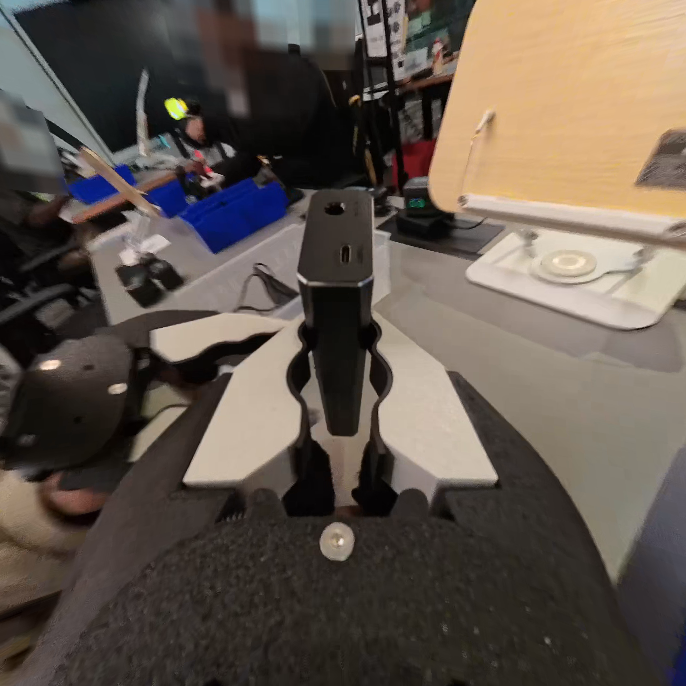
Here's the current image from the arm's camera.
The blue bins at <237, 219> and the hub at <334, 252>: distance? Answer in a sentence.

The estimated distance from the hub at <334, 252> to the blue bins at <237, 219> is 88.3 centimetres.

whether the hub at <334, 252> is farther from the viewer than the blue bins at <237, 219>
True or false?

false

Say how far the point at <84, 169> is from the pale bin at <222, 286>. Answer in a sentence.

In the real scene, the point at <84, 169> and the pale bin at <222, 286> are separated by 227.1 centimetres, point to point.

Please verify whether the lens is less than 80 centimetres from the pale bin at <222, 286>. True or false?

true

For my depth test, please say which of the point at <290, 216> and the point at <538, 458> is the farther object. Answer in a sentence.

Between the point at <538, 458> and the point at <290, 216>, the one that lies farther from the camera is the point at <290, 216>.

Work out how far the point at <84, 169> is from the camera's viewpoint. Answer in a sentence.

The picture puts the point at <84, 169> at a depth of 186.7 centimetres.

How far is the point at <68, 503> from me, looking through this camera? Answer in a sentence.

Looking through the camera, the point at <68, 503> is about 15.7 centimetres away.

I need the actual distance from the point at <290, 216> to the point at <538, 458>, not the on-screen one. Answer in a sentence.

The real-world distance between the point at <290, 216> and the point at <538, 458> is approximately 97.1 centimetres.

